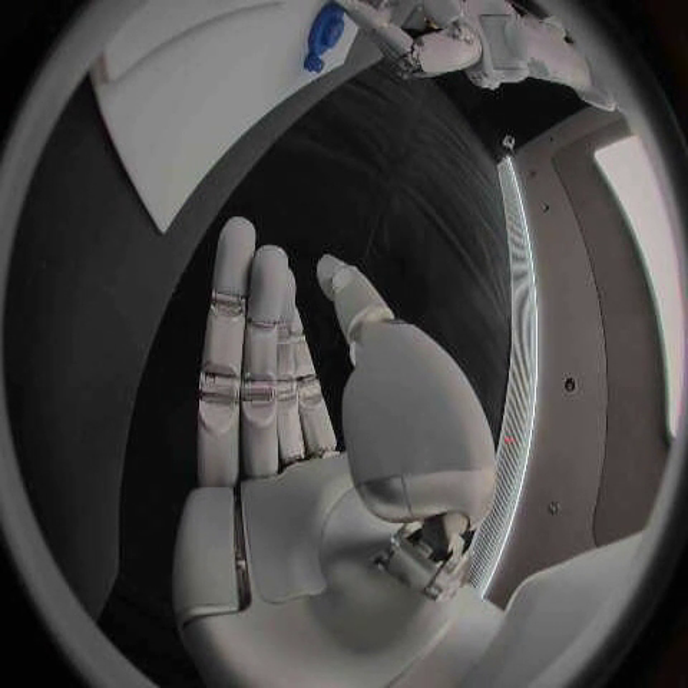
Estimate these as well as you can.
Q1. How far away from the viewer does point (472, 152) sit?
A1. That's 1310 mm.

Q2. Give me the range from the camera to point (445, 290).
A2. Depth: 891 mm.

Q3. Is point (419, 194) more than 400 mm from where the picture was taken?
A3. yep

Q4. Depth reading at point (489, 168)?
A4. 1484 mm or so.

